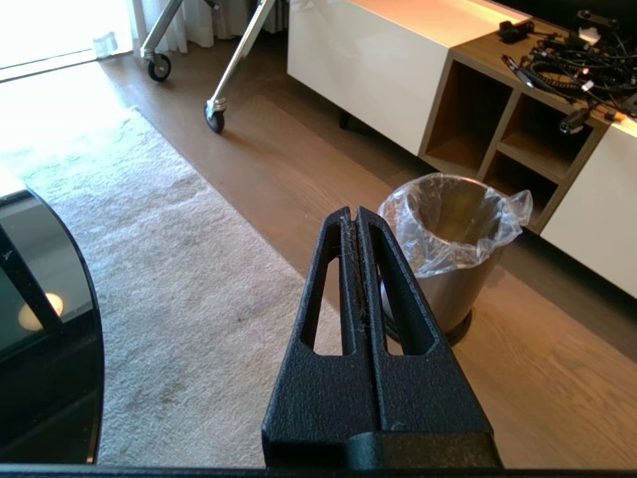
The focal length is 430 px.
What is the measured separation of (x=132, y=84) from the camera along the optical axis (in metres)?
1.592

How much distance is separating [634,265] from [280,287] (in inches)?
29.26

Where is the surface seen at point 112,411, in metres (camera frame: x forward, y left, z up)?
(0.774, 0.370, -0.312)

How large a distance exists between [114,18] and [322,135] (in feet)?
3.379

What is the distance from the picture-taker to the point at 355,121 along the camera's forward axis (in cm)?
153.0

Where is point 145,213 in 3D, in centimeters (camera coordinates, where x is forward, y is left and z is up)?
(113.7, 45.0, 6.5)

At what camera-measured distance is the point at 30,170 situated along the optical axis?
123.3 centimetres

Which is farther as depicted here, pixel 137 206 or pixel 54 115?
pixel 54 115

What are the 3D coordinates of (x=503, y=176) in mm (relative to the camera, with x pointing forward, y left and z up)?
(1102, -467, 155)

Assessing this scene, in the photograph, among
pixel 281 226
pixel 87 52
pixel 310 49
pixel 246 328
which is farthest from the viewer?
pixel 87 52

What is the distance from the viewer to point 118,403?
0.786 metres

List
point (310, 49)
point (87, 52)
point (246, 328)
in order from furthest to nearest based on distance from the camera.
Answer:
point (87, 52)
point (310, 49)
point (246, 328)

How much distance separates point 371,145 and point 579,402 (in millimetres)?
921

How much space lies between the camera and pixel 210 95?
1.582m

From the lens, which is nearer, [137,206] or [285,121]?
[137,206]

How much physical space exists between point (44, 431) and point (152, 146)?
45.12 inches

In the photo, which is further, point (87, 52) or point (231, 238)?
point (87, 52)

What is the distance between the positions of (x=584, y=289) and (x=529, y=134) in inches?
15.87

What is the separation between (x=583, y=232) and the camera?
935mm

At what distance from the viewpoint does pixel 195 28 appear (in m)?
1.929

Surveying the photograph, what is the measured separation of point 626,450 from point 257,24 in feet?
4.537

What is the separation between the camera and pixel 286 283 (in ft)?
3.315

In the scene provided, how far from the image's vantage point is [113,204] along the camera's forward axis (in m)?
1.153
